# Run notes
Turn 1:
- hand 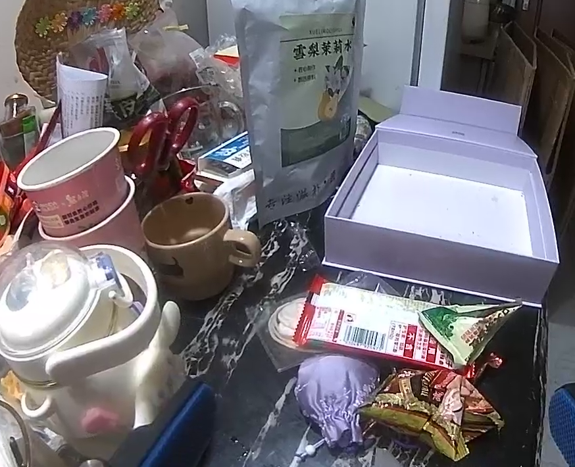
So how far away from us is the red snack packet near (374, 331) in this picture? 284 mm
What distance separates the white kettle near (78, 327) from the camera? 182 mm
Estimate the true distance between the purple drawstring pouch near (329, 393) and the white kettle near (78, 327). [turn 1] 166 mm
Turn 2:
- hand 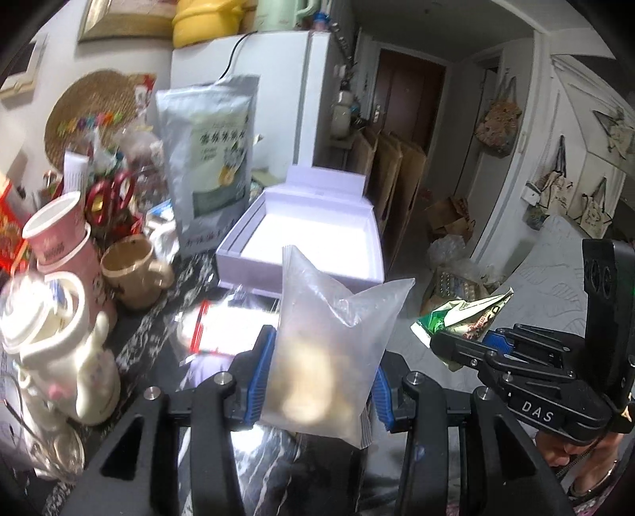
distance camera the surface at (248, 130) 362 mm
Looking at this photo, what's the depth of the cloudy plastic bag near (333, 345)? 91 mm
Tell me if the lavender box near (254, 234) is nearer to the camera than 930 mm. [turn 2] yes
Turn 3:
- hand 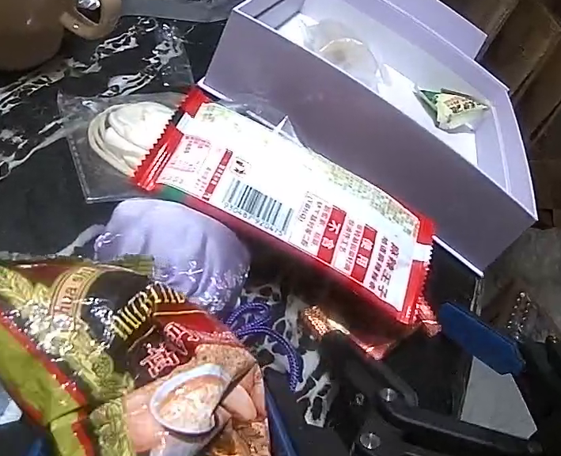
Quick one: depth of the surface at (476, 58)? 622 mm
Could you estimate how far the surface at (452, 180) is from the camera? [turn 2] 2391 mm
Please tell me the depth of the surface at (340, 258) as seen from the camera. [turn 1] 389 mm
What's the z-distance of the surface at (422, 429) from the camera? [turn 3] 152 mm
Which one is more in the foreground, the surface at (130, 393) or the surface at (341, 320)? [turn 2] the surface at (341, 320)
